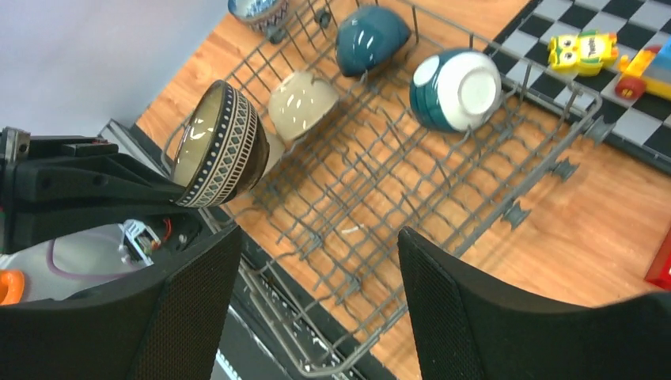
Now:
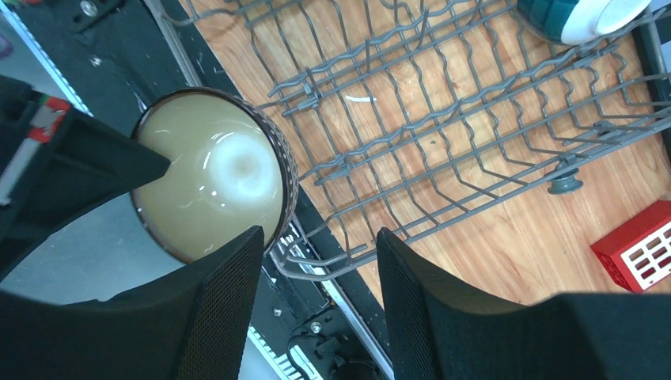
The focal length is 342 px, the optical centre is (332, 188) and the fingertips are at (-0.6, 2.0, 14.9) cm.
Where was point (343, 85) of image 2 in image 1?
[335, 223]
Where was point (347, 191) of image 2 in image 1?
[365, 303]
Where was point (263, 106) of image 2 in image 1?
[281, 256]
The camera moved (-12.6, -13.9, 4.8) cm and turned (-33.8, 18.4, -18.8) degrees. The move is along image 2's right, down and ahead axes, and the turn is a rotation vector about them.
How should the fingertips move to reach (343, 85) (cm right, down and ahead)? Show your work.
Match in image 1: (335, 223)
Lens distortion: small
Without the rotation = (335, 223) rotated by (33.8, -18.4, 18.8) degrees = (237, -18)
Shift in x = 237 − 343 = -106 px
Pixels from centre = 237 − 332 = -95 px
Depth = (focal length × move right − pixels from centre × move ahead) ÷ shift = (342 × (-12.6) − (-95) × 4.8) ÷ (-106) = (-4309.2 − (-456)) ÷ (-106) = -3853.2 ÷ (-106) = 36.4 cm
Right of the camera = (x − centre x) × depth ÷ focal length = (343 − 332) × 36.4 ÷ 342 = 1.2 cm
Down from the camera = (y − centre y) × depth ÷ focal length = (85 − 188) × 36.4 ÷ 342 = -11.0 cm
From the fingertips = (right, down, depth) − fingertips = (1.2, -11.0, 36.4) − (-0.6, 2.0, 14.9) = (1.8, -13.0, 21.5) cm
If I closed now, would that point be between the fingertips? no
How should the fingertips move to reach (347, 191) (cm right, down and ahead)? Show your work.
Match in image 1: (365, 303)
Lens distortion: small
Without the rotation = (365, 303) rotated by (33.8, -18.4, 18.8) degrees = (247, 83)
Shift in y = 83 − 191 = -108 px
Pixels from centre = 83 − 188 = -105 px
Depth = (focal length × move down − pixels from centre × move ahead) ÷ shift = (342 × (-13.9) − (-105) × 4.8) ÷ (-108) = (-4753.8 − (-504)) ÷ (-108) = -4249.8 ÷ (-108) = 39.4 cm
Right of the camera ≈ 1.8 cm
Down from the camera ≈ 0.5 cm
From the fingertips = (right, down, depth) − fingertips = (1.8, 0.5, 39.4) − (-0.6, 2.0, 14.9) = (2.4, -1.5, 24.5) cm
If I closed now, would that point be between the fingertips? no
